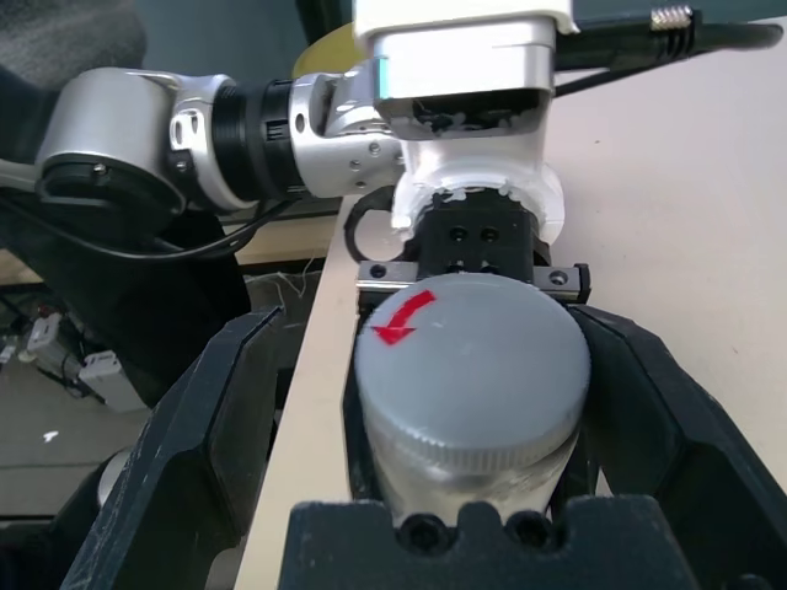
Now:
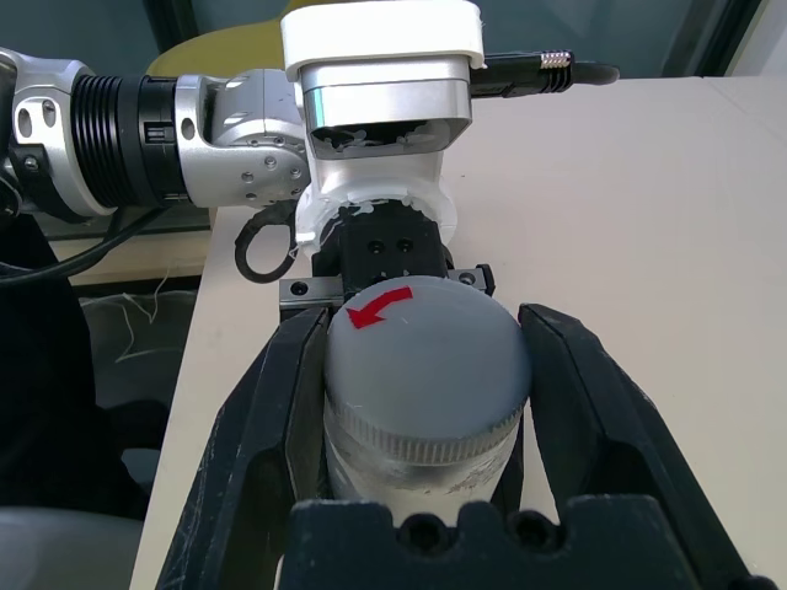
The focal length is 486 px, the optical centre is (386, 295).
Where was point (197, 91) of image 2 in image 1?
[311, 88]
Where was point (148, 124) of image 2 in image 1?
[269, 123]
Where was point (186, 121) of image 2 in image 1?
[299, 116]
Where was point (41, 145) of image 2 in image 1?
[188, 150]
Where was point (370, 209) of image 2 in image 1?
[463, 196]
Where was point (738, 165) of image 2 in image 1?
out of view
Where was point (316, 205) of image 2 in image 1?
[410, 191]
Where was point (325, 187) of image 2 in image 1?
[419, 172]
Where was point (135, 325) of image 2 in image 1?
[288, 300]
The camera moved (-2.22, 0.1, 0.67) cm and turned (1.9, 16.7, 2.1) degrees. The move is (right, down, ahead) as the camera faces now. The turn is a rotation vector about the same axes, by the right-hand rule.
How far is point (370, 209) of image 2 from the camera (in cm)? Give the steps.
Match in image 1: (463, 196)
Lens distortion: small
Corrected for the turn = (463, 196) rotated by (-1.9, -16.7, -2.1) degrees = (317, 213)
Parallax in x = 317 - 370 = -53 px
Pixels from centre = 317 - 386 = -69 px
Depth = (focal length * move right - pixels from centre * move ahead) / parallax = (486 * (-2.22) - (-69) * 0.67) / (-53) = (-1078.92 - (-46.23)) / (-53) = -1032.69 / (-53) = 19.5 cm
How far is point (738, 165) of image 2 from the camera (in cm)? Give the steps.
Match in image 1: out of view, so can't triangulate
Depth by eye ~ 48.6 cm
